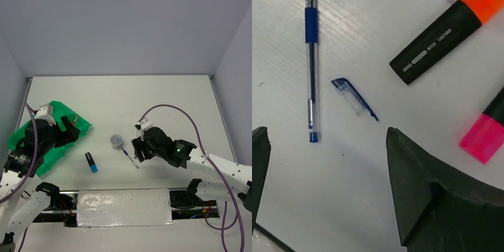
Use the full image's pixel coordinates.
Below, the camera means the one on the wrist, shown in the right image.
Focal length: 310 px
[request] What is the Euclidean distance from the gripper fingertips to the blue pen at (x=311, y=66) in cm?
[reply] 12.0 centimetres
